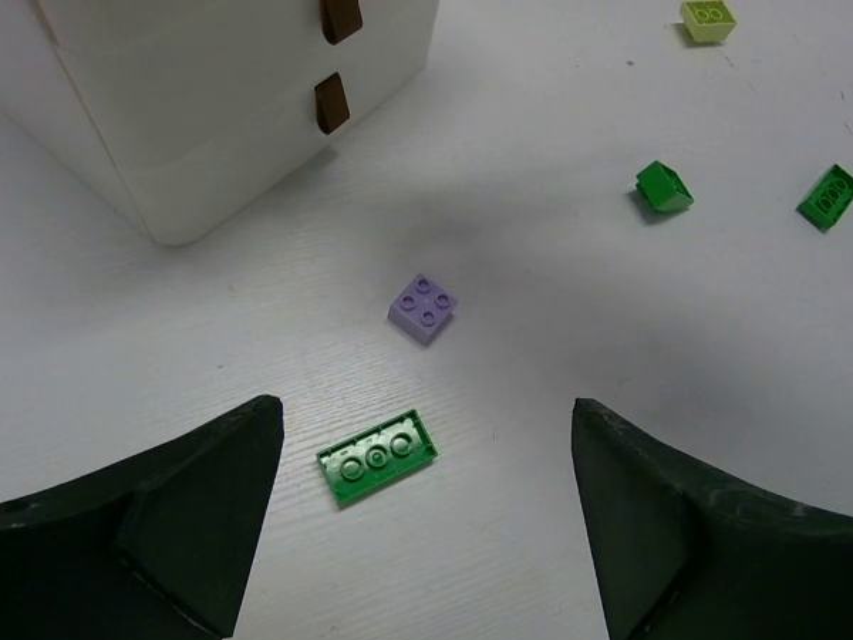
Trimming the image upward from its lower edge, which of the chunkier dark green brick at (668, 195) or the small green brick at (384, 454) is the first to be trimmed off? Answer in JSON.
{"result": "the small green brick"}
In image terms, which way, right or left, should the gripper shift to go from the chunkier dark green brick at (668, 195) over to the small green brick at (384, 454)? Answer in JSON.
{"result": "left"}
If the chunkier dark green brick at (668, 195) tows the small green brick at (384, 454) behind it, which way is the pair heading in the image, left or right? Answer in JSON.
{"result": "right"}
